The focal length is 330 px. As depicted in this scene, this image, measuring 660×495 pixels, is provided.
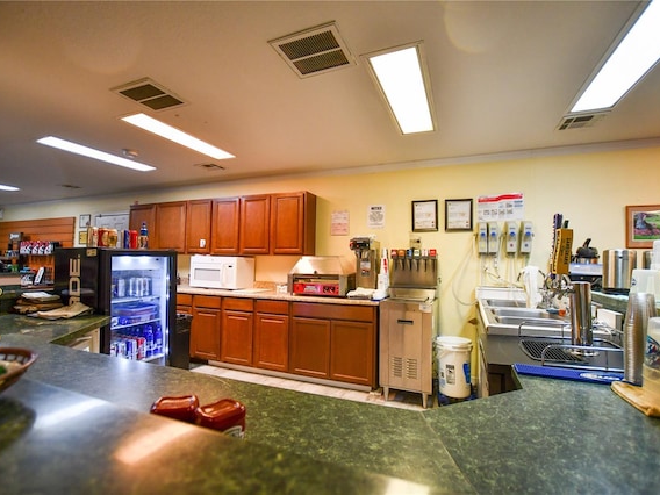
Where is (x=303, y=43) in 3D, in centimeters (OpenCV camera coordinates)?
(-14, -111, 176)

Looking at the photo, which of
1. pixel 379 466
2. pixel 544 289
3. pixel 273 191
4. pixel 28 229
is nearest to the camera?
pixel 379 466

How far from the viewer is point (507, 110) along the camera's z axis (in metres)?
2.55

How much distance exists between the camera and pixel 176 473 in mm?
413

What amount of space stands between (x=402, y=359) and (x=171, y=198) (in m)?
4.32

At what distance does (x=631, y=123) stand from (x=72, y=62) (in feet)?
13.5

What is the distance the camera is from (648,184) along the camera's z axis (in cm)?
309

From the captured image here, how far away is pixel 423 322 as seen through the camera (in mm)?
3096

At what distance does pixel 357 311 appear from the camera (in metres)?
3.33

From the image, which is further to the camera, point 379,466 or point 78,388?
point 78,388

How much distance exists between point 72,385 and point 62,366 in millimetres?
219

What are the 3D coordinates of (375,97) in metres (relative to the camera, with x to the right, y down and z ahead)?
(0.32, -1.07, 2.34)

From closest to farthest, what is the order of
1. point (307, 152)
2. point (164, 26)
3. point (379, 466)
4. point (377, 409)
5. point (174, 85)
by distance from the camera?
point (379, 466) → point (377, 409) → point (164, 26) → point (174, 85) → point (307, 152)

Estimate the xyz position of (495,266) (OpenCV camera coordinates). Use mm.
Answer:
(1763, 204, 3528)

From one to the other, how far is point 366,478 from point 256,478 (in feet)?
0.48

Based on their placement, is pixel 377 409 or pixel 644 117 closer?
pixel 377 409

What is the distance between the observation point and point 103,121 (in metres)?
2.73

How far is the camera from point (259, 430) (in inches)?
31.2

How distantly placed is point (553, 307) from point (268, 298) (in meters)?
2.67

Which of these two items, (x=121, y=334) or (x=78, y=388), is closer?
(x=78, y=388)

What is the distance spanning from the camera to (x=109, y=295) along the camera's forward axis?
2098 mm

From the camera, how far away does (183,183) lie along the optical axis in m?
4.96

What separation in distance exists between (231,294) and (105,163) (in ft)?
7.42
